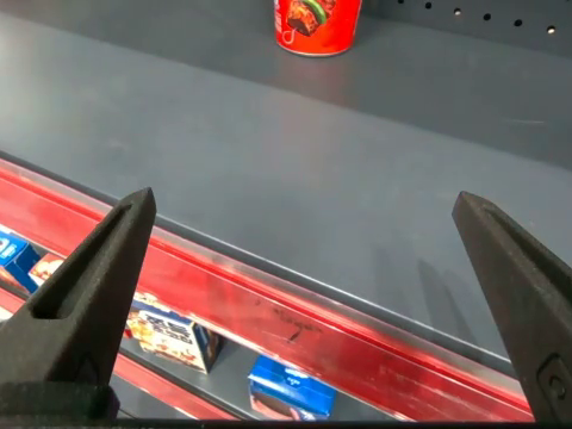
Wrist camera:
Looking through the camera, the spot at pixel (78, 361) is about 71 mm away.
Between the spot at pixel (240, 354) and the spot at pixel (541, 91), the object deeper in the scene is the spot at pixel (240, 354).
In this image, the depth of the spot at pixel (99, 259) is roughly 88 mm.
